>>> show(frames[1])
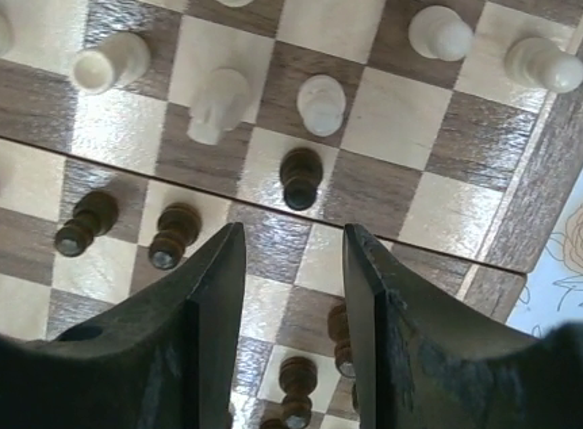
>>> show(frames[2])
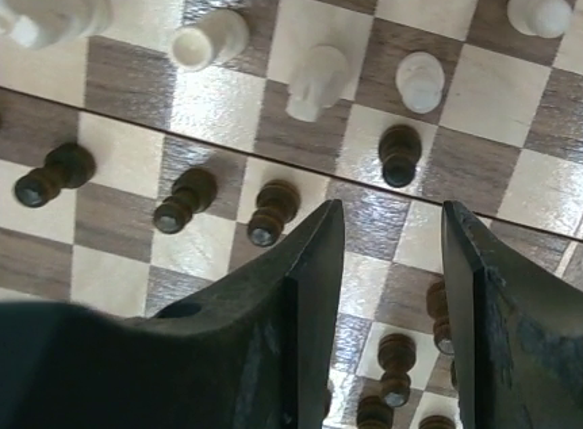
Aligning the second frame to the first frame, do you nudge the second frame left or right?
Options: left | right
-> left
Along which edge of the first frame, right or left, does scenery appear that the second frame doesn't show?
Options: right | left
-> right
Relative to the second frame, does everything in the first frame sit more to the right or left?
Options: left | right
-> left
